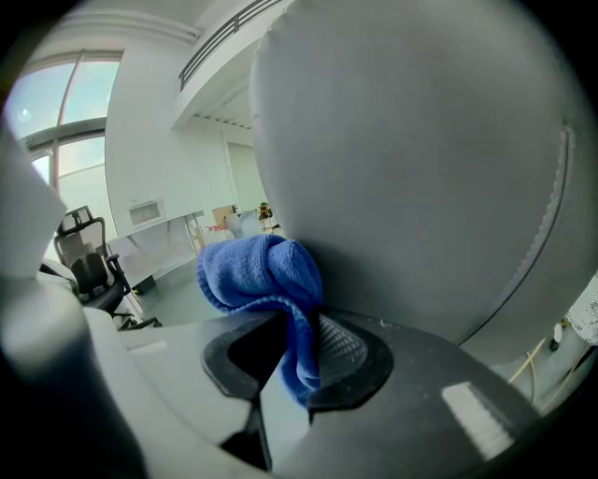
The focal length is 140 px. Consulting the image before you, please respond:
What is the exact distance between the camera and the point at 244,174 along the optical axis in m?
3.434

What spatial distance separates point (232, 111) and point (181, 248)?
2.766 metres

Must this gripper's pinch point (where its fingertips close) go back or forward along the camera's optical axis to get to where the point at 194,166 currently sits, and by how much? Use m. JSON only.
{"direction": "forward", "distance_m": 2.094}

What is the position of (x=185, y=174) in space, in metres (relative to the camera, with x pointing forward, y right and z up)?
(2.062, -2.126, 1.140)

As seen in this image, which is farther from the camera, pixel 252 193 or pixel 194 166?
pixel 252 193

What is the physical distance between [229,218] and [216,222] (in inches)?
11.81

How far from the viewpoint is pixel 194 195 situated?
2.287 meters

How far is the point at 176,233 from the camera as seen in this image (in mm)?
1469

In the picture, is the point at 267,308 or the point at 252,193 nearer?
the point at 267,308

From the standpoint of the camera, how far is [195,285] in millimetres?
1326

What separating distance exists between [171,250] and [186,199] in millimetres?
1227

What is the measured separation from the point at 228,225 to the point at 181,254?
1309 mm

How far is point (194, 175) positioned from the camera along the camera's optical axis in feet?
7.324

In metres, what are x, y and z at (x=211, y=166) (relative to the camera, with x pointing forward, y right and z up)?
(2.523, -1.878, 1.461)

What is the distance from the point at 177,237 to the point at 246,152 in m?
2.997

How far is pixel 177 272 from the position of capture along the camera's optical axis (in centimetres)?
168.0

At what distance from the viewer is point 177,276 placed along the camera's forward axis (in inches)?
61.60

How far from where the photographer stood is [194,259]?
2109 mm

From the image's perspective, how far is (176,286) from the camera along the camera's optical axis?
1.318 meters

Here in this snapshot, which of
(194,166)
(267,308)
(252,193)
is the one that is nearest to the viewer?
(267,308)

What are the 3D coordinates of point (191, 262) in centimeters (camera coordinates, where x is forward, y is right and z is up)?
(201.2, -184.2, -44.1)

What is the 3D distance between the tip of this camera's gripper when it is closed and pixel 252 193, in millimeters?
4098

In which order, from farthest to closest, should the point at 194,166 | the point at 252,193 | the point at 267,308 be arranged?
the point at 252,193
the point at 194,166
the point at 267,308

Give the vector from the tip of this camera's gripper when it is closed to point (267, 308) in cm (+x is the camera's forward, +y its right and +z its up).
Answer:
(-1.9, -1.5, 0.5)

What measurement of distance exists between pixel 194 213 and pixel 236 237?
1418mm
